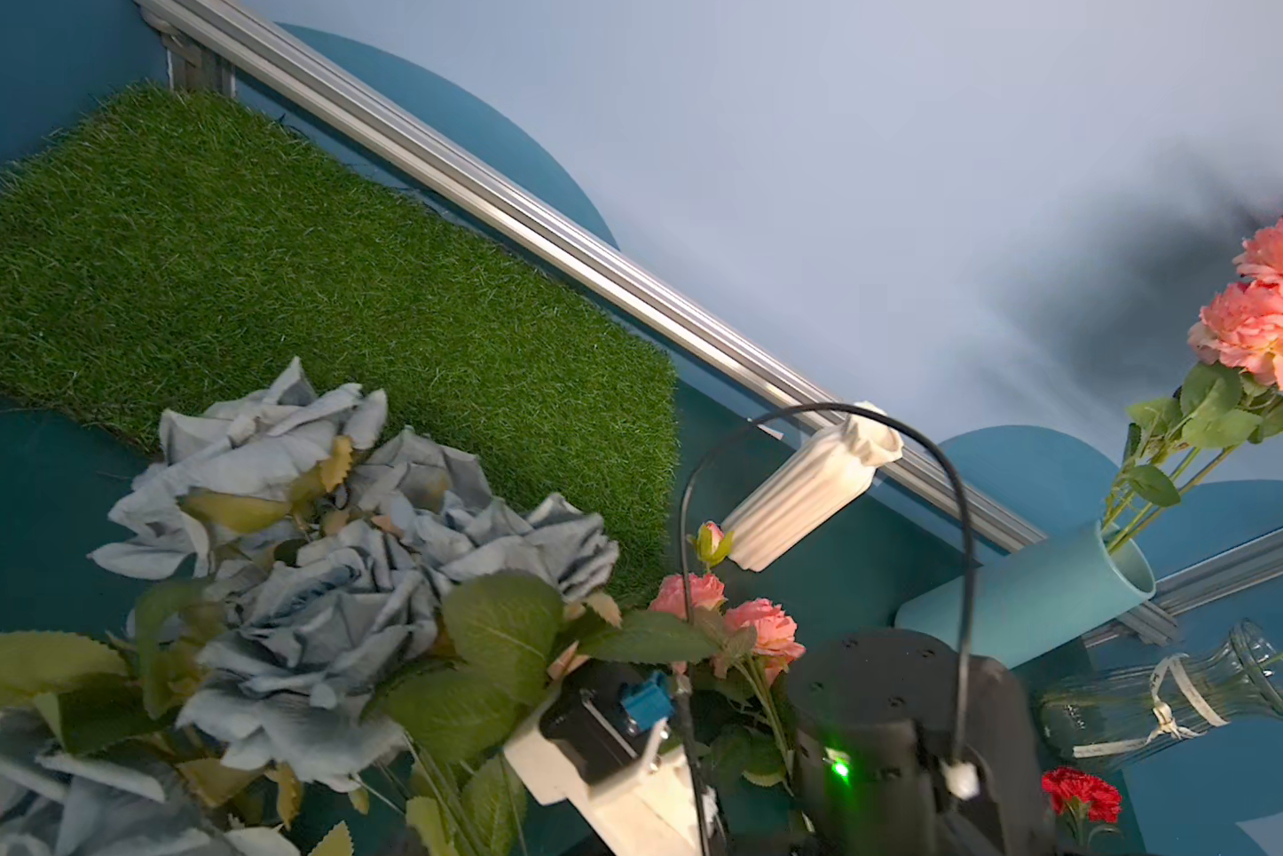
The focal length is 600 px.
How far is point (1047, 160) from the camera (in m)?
0.47
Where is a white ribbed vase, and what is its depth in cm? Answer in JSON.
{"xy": [822, 479], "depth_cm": 45.8}
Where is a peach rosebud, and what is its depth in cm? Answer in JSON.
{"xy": [1271, 334], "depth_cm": 36.4}
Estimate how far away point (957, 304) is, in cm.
56.4
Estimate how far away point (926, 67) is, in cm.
43.6
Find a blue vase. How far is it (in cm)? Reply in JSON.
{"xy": [1052, 590], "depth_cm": 49.3}
